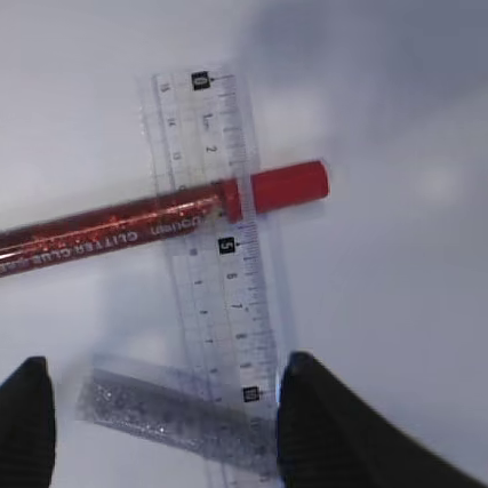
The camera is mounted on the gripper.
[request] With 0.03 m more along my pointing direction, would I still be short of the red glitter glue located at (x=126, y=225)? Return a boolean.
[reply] true
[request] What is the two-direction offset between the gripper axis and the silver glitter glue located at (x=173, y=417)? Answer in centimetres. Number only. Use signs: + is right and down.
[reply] [0.4, 5.8]
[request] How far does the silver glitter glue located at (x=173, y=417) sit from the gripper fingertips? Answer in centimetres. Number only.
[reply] 7.7
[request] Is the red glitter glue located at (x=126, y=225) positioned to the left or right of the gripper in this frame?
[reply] left
